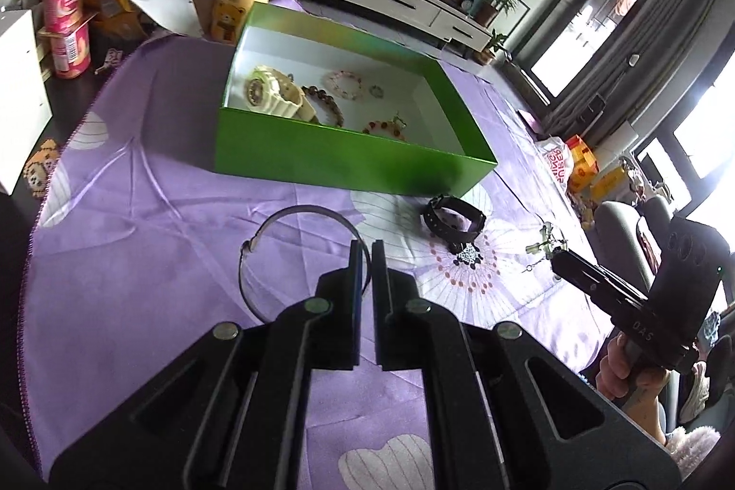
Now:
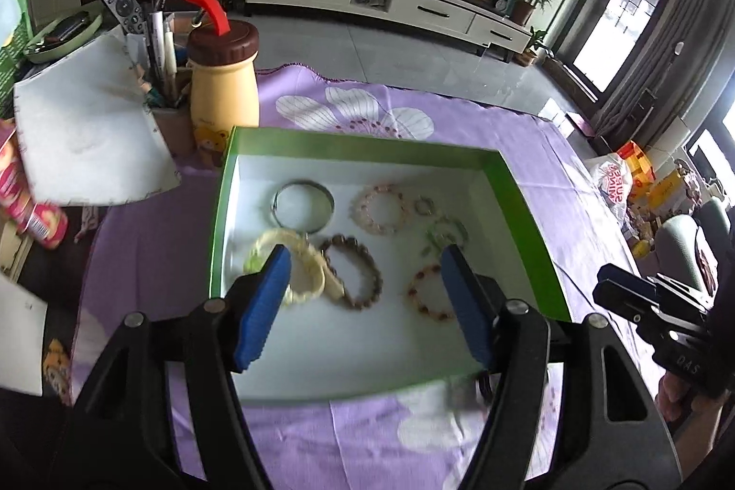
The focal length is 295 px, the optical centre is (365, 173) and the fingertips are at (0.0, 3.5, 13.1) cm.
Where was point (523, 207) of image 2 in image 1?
[456, 96]
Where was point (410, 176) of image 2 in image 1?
[368, 68]
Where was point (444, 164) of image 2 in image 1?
[396, 64]
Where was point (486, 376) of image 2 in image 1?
[430, 210]
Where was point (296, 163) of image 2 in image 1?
[288, 41]
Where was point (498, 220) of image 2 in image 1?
[434, 108]
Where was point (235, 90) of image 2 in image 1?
out of view
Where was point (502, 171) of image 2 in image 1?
[440, 74]
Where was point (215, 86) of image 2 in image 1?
out of view
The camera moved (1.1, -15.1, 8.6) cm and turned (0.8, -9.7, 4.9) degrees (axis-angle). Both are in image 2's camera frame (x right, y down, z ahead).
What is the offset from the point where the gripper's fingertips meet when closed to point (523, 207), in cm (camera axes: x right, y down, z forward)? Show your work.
Match in image 1: (456, 96)
Lens distortion: too large to triangulate
Depth ≈ 26.3 cm
Right of the camera ≈ 15.9 cm
Down from the camera ≈ 3.4 cm
Offset = (right, down, depth) − fingertips = (15.9, 3.4, 26.3) − (0.0, 3.5, 13.1) = (15.9, -0.1, 13.2) cm
Would closing now pinch that exact spot? no
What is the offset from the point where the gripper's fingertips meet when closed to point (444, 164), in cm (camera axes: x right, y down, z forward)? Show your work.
Match in image 1: (396, 64)
Lens distortion: too large to triangulate
Depth ≈ 30.8 cm
Right of the camera ≈ 8.5 cm
Down from the camera ≈ -0.9 cm
Offset = (right, down, depth) − fingertips = (8.5, -0.9, 30.8) − (0.0, 3.5, 13.1) = (8.5, -4.4, 17.7) cm
Would closing now pinch that exact spot? no
